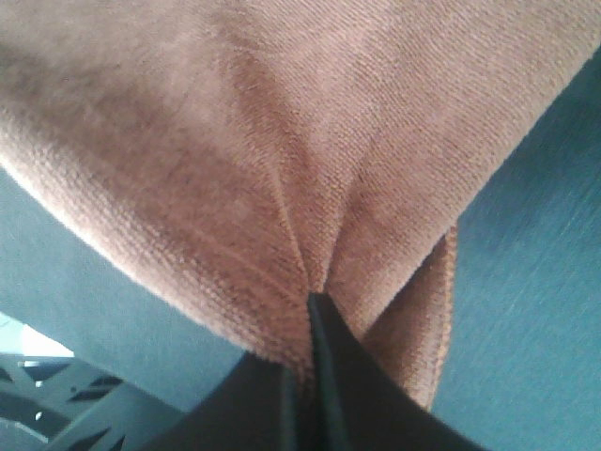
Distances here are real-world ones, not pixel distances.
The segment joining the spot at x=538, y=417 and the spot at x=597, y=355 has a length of 0.049 m.
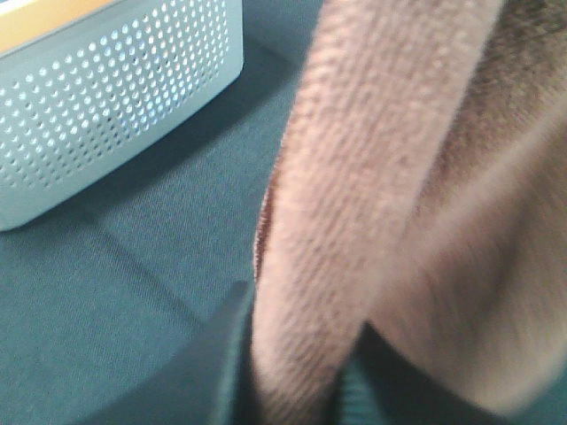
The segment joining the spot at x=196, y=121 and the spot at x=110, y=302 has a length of 0.215 m.
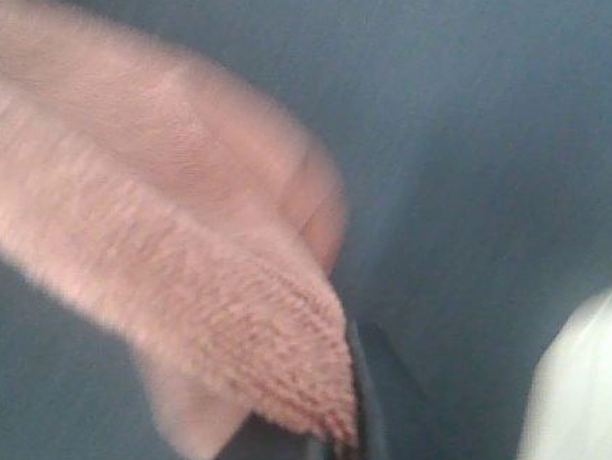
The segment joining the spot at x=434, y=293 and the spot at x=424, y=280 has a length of 0.007 m.
